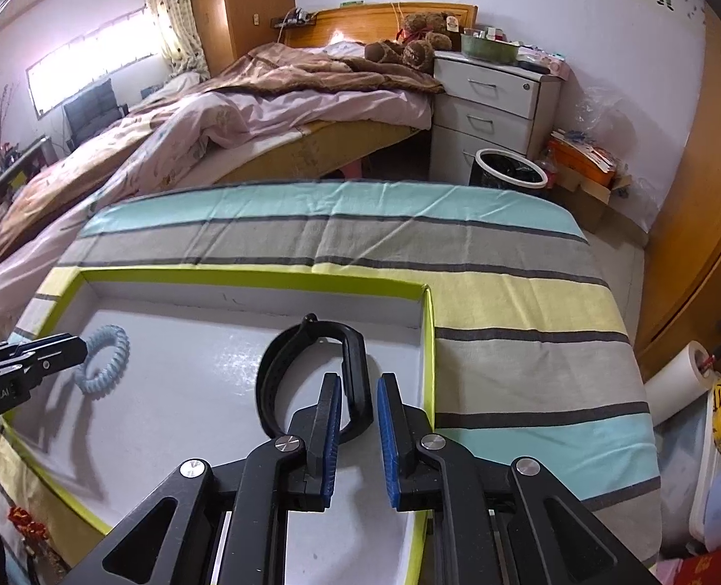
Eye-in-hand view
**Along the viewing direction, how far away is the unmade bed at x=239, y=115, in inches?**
Roughly 25.6 in.

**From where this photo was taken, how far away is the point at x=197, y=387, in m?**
About 0.149 m.

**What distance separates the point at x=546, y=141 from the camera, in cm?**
I'd say 97.2 cm.

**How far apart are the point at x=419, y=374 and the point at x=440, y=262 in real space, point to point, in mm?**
roughly 88 mm

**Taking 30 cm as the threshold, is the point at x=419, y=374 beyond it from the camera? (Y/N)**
N

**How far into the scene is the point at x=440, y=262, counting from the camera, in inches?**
Maybe 8.1 in.

